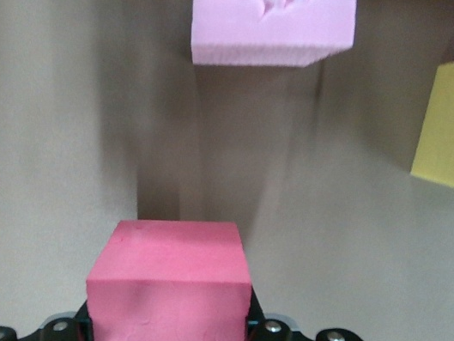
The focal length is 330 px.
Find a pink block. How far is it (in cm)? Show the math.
Position in the image: (169, 283)
Edge pixels: (87, 302), (249, 302)
Size in the image = 249 - 87 = 162 px
True size ≈ 5.7 cm
Distance from the camera = focal length · true size / size in the image = 330 · 5.7 / 162 = 11.6 cm
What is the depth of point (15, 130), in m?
0.19
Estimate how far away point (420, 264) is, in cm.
20.1
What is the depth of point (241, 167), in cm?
18.9
